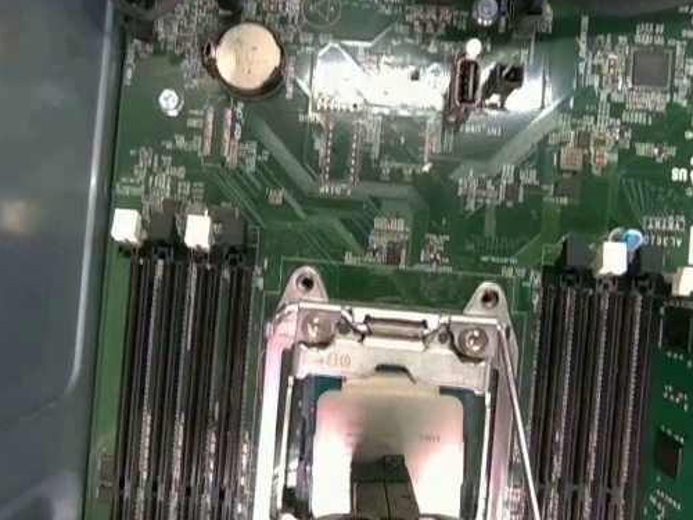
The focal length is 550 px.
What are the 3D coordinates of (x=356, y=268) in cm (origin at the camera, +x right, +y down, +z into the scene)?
(0.3, 0.2, 16.8)

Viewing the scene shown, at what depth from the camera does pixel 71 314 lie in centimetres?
15.8

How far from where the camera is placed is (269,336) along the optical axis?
16.6 centimetres

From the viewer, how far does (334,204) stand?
16.8 centimetres

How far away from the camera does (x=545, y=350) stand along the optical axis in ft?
0.538

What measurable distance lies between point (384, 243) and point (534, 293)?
48 mm

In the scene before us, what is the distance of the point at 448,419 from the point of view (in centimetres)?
15.9

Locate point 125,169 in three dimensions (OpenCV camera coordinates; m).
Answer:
(-0.068, -0.028, 0.170)

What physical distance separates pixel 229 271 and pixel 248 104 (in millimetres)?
52

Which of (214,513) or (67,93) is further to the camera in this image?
(214,513)

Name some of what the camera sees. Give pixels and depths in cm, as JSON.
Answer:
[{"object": "coin battery", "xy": [247, 57], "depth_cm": 16.3}, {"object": "cpu cover", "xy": [279, 436], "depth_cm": 16.6}, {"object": "green memory stick", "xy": [678, 449], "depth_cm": 14.4}]

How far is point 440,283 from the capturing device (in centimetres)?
16.7

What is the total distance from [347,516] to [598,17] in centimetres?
15.8

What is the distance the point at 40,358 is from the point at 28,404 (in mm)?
12

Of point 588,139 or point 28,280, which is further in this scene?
point 588,139

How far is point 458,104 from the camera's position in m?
0.156

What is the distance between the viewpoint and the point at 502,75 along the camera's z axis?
160 mm
